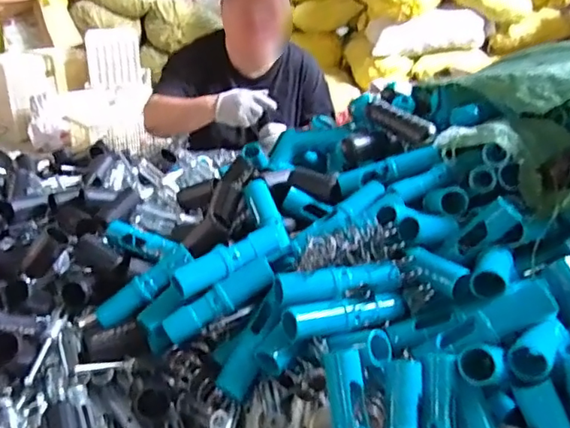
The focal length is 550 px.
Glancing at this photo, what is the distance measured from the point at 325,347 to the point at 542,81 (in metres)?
0.443

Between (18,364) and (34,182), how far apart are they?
14.08 inches

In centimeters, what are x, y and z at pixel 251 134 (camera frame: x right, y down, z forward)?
(-10.0, -22.0, 153.4)

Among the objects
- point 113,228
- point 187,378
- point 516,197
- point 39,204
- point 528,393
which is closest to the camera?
point 528,393

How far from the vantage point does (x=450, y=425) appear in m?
0.451

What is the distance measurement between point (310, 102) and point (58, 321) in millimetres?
1143

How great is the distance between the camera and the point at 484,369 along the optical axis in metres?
0.441

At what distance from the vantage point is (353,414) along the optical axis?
17.30 inches

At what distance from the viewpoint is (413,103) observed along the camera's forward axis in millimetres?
848

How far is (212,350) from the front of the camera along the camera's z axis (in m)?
0.533

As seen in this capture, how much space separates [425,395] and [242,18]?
1.224 m

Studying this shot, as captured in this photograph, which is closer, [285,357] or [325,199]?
[285,357]

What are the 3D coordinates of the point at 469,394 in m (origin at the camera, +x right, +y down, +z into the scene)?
(0.146, 0.147, 0.459)

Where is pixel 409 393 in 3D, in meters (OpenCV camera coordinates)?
(0.096, 0.143, 0.446)

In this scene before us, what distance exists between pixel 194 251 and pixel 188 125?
2.528ft

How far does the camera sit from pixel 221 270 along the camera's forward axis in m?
0.547

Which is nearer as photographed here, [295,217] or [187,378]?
[187,378]

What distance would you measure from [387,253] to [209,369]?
0.676 feet

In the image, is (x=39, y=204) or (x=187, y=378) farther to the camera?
(x=39, y=204)

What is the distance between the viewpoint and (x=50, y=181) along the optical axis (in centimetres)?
82.0

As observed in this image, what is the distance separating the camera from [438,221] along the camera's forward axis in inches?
22.85

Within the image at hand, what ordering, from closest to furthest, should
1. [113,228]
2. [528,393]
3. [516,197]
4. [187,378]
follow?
[528,393] → [187,378] → [516,197] → [113,228]

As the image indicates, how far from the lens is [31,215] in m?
0.742
